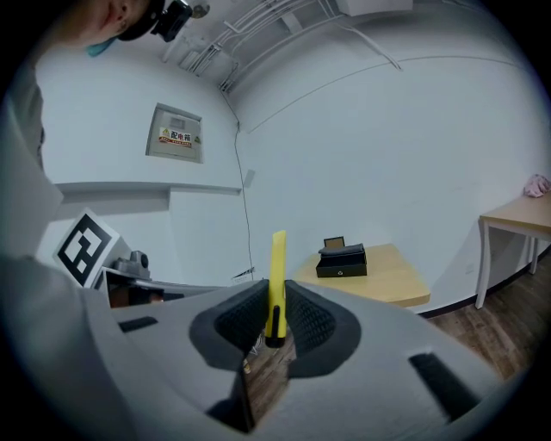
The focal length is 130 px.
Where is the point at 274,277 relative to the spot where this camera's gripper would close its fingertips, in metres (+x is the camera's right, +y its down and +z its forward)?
(0.005, 0.000, 0.002)

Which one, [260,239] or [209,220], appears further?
[260,239]

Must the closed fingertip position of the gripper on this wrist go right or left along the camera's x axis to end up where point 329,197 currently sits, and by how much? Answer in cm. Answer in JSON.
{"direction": "right", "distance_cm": 40.6}

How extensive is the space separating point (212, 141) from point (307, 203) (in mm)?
1101

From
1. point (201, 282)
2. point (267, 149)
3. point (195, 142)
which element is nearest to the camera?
point (201, 282)

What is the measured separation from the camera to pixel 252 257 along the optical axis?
50.89 inches

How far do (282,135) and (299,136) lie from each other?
17.8cm

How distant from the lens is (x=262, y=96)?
47.10 inches

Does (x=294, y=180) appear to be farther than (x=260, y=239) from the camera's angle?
No

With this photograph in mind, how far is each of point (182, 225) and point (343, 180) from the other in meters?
1.22

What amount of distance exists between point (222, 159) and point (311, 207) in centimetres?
95.9

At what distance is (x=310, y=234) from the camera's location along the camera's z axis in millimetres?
1036

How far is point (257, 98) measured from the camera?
1226 millimetres

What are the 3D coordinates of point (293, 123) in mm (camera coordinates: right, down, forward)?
(155, -881, 1053)

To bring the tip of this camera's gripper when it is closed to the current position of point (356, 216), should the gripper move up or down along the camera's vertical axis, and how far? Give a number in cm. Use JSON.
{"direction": "up", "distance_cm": 6.3}

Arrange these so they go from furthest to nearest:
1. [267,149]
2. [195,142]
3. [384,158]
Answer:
[267,149]
[195,142]
[384,158]

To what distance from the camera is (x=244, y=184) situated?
4.330 ft

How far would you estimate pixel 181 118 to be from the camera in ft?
2.85

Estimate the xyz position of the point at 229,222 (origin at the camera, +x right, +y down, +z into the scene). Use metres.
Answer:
(-0.433, 0.042, 1.157)

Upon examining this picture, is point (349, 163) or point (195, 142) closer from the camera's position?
point (349, 163)

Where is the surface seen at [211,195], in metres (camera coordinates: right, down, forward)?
(-0.572, -0.202, 1.064)

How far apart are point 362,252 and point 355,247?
58 millimetres

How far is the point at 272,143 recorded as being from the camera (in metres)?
1.19

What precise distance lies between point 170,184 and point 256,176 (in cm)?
79.8

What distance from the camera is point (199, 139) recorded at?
100.4cm

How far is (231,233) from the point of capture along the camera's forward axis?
45.22 inches

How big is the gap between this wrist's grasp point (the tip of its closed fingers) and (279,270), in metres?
0.01
